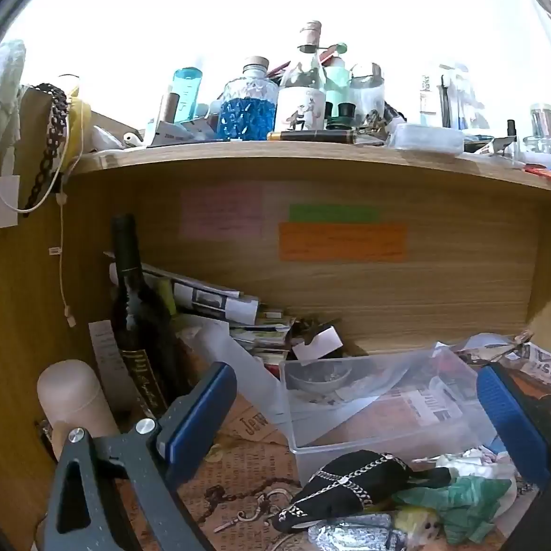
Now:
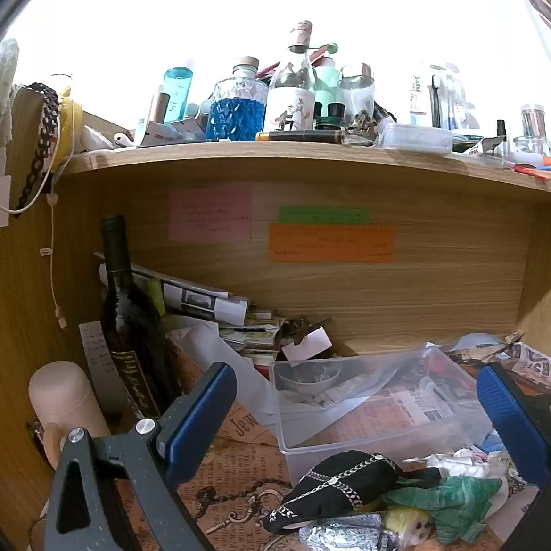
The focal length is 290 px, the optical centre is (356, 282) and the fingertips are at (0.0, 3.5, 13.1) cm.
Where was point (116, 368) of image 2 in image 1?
[126, 367]
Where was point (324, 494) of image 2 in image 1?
[334, 493]
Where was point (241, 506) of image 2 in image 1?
[249, 505]
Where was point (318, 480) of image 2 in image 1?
[328, 480]
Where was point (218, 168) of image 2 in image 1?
[229, 168]
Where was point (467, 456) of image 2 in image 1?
[476, 457]
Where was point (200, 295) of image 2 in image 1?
[210, 294]
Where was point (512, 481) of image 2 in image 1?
[520, 481]
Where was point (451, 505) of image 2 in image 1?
[460, 505]
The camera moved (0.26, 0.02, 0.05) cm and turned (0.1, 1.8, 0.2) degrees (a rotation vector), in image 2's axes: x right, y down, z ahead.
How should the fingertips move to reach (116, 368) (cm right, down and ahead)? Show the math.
Match in image 1: (126, 367)
Lens distortion: too large to triangulate
Estimated depth ≈ 21.3 cm
Right of the camera ≈ -24.8 cm
Down from the camera ≈ 9.0 cm
Offset = (right, down, depth) − fingertips = (-24.8, 9.0, 21.3) − (0.0, 3.5, 13.1) = (-24.8, 5.5, 8.2) cm
Is that point where the fingertips would close? no
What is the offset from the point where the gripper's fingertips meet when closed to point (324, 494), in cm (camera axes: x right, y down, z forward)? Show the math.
Match in image 1: (334, 493)
Lens distortion: too large to triangulate
Estimated depth ≈ 17.5 cm
Right of the camera ≈ -2.4 cm
Down from the camera ≈ 16.1 cm
Offset = (right, down, depth) − fingertips = (-2.4, 16.1, 17.5) − (0.0, 3.5, 13.1) = (-2.4, 12.6, 4.4) cm
Is that point where the fingertips would close? no
